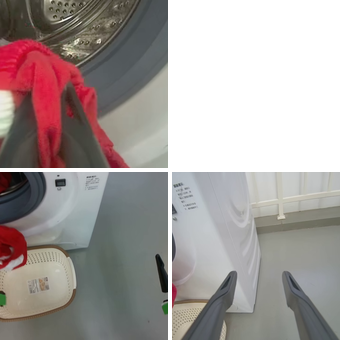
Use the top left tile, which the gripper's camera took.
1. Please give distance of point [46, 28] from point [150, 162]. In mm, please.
379 mm
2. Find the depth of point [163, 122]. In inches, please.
11.5 in
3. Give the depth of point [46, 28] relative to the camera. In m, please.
0.576 m
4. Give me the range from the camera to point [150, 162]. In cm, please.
30.8 cm
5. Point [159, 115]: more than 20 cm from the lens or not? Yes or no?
Yes
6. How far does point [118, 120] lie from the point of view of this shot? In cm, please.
28.5 cm
